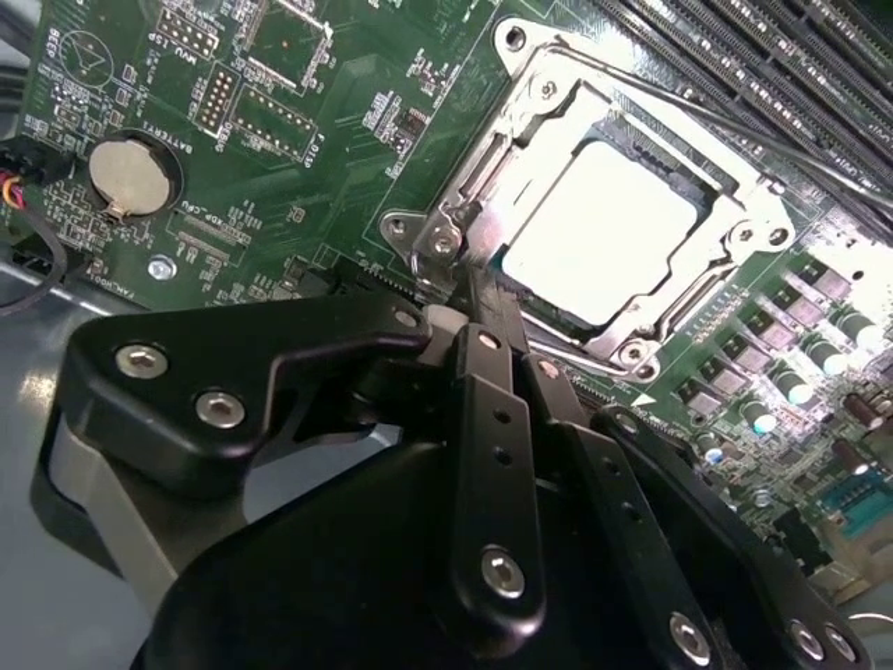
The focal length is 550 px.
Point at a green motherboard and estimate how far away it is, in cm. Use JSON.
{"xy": [302, 152], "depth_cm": 14.6}
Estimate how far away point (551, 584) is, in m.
0.073
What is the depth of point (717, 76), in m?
0.136
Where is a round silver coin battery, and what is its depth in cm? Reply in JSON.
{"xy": [129, 173], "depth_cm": 14.2}
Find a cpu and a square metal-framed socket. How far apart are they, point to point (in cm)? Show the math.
Cpu: pixel (603, 225), depth ≈ 14.9 cm
Square metal-framed socket: pixel (551, 105), depth ≈ 13.6 cm
Difference in the image plane ≈ 3.2 cm
Depth difference = 14.9 − 13.6 = 1.3 cm
Total distance = √(difference in the image plane² + depth difference²) = √(3.2² + 1.3²) = 3.5 cm
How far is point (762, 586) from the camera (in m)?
0.083
